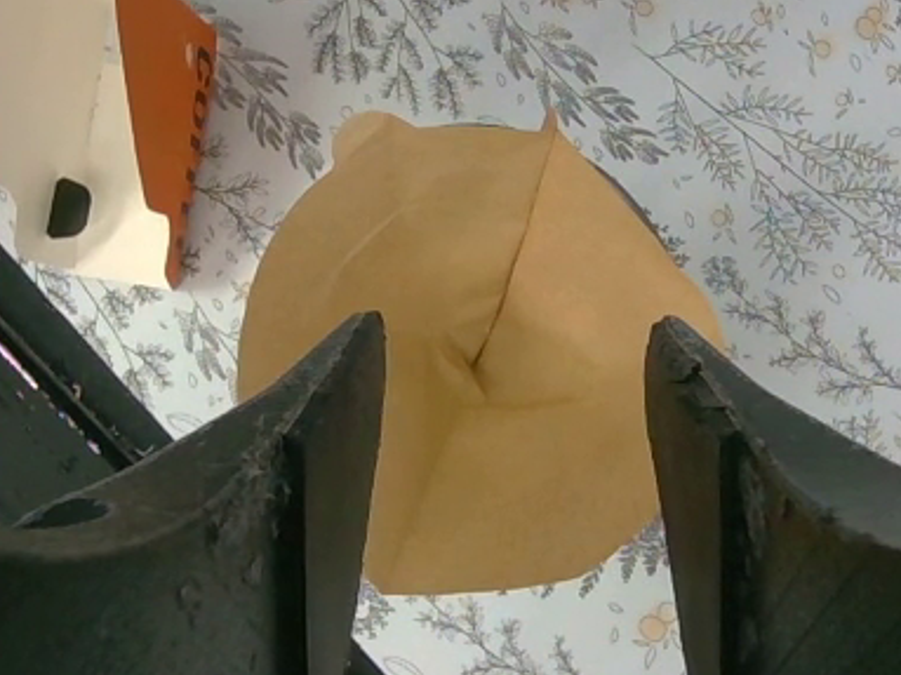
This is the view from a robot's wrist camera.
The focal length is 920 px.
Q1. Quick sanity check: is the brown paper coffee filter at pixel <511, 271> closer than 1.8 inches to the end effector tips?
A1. no

